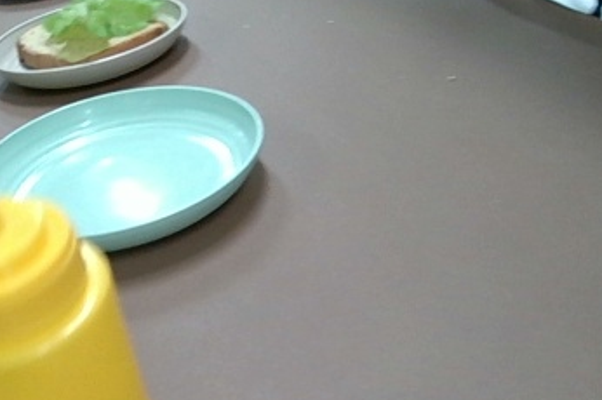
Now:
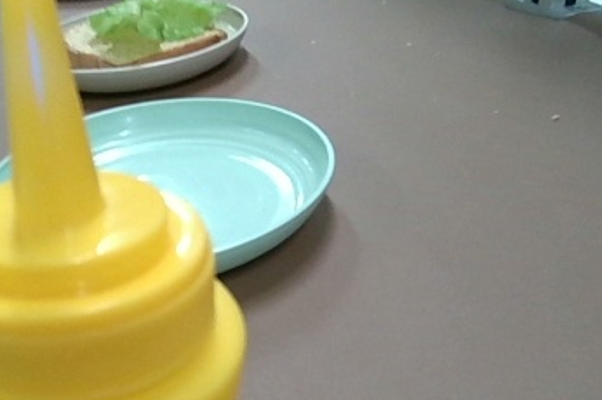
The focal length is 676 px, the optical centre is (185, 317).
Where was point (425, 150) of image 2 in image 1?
[343, 115]
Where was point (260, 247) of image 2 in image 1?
[205, 208]
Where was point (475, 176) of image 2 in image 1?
[384, 134]
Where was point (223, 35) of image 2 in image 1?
[165, 27]
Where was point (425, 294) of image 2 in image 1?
[341, 233]
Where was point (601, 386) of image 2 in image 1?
[473, 289]
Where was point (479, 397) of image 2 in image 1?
[381, 306]
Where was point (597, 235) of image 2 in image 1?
[479, 174]
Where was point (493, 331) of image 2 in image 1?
[394, 256]
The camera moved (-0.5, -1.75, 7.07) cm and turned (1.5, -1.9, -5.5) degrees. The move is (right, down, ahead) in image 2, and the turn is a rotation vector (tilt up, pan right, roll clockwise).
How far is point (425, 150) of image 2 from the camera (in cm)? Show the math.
In image 1: (343, 115)
Lens distortion: small
With the camera's turn undone = (343, 115) rotated by (-1.5, 1.9, 5.5) degrees = (383, 150)
Parallax in x = 383 − 425 = -42 px
Pixels from centre = 383 − 185 = 198 px
Depth = (focal length × move right − pixels from centre × move ahead) ÷ parallax = (676 × (-0.5) − 198 × 7.07) ÷ (-42) = (-338 − 1399.86) ÷ (-42) = -1737.86 ÷ (-42) = 41.4 cm
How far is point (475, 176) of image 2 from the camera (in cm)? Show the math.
In image 1: (384, 134)
Lens distortion: small
With the camera's turn undone = (384, 134) rotated by (-1.5, 1.9, 5.5) degrees = (423, 172)
Parallax in x = 423 − 475 = -52 px
Pixels from centre = 423 − 185 = 238 px
Depth = (focal length × move right − pixels from centre × move ahead) ÷ parallax = (676 × (-0.5) − 238 × 7.07) ÷ (-52) = (-338 − 1682.66) ÷ (-52) = -2020.66 ÷ (-52) = 38.9 cm
